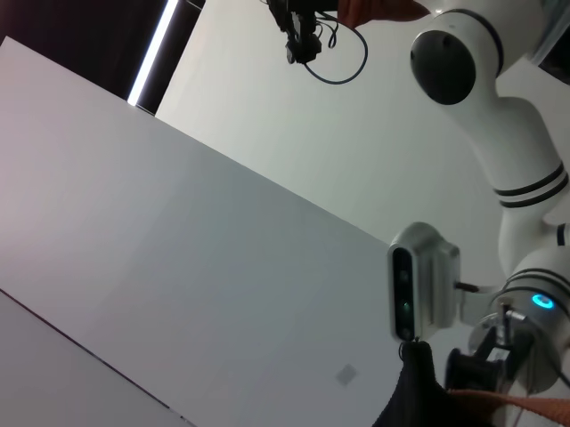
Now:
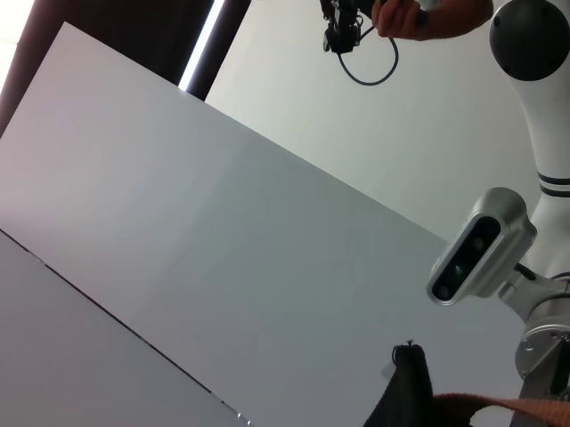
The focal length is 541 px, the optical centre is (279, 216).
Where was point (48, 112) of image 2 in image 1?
out of view
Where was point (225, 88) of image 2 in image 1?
[178, 98]
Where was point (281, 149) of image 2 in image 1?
[233, 163]
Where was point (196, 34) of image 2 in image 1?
[146, 43]
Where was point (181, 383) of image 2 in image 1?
[137, 401]
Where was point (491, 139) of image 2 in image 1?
[437, 146]
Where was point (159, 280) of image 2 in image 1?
[113, 297]
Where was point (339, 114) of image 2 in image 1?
[292, 123]
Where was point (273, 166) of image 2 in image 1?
[226, 181]
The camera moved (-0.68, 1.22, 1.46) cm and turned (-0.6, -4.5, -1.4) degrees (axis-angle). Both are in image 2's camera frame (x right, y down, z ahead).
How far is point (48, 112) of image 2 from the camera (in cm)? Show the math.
Match in image 1: out of view, so can't triangulate
Depth ≈ 103.0 cm
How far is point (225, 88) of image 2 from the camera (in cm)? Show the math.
Match in image 1: (178, 98)
Lens distortion: small
Corrected for the turn = (178, 98) rotated by (0.6, 4.5, 1.4) degrees = (224, 92)
Shift in y = 92 - 88 = 4 px, too small to triangulate
Depth ≈ 242.1 cm
